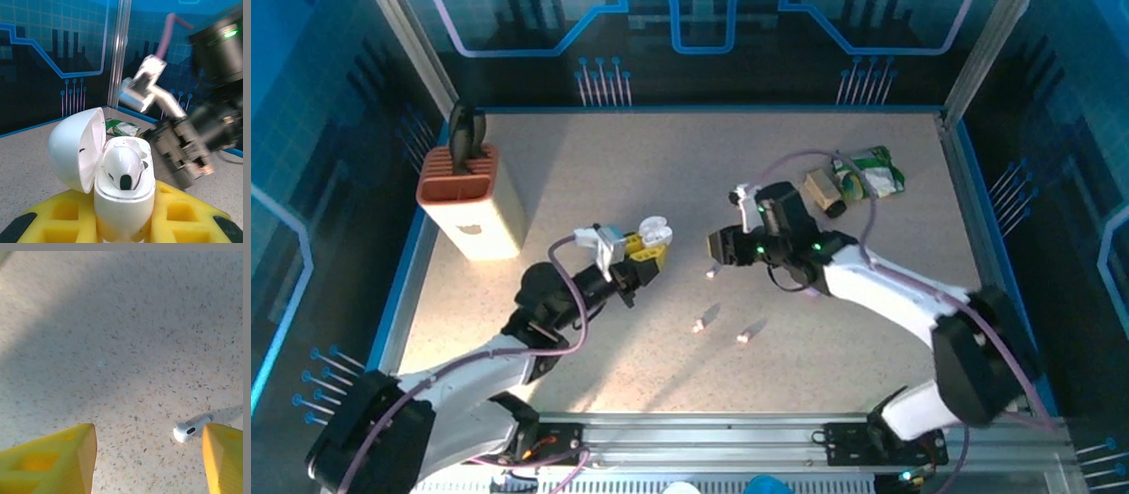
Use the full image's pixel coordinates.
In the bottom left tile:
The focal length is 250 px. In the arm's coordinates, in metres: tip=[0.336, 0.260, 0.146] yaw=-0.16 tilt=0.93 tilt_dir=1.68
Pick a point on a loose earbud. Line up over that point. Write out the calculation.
Loose earbud: pixel (191, 426)
Spot straight below the gripper: (203, 446)
Error right in the image: about -0.006 m
Error up in the image: about 0.015 m
Image right, in the arm's axes = (cos(yaw), sin(yaw)) = (cos(-0.16), sin(-0.16)) = (0.987, -0.159)
Image up, in the arm's axes = (-sin(yaw), cos(yaw)) = (0.159, 0.987)
Move = error right * image right + error up * image up = -0.006 * (0.987, -0.159) + 0.015 * (0.159, 0.987) = (-0.004, 0.016) m
New position = tip + move = (0.336, 0.260) + (-0.004, 0.016) = (0.332, 0.276) m
Length of the move = sqrt((-0.004)^2 + 0.016^2) = 0.016 m
Already lined up (within 0.02 m)? 0.016 < 0.02, so yes
